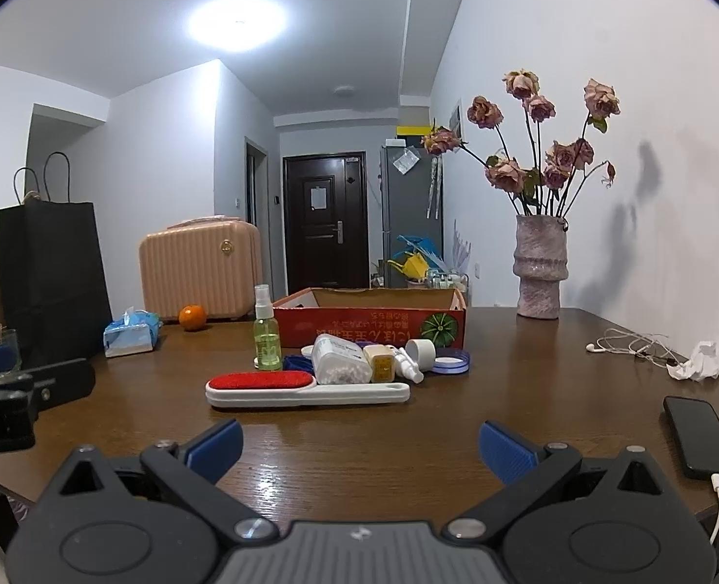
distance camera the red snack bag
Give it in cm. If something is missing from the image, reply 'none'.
none
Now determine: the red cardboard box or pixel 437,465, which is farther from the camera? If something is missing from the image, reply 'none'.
The red cardboard box
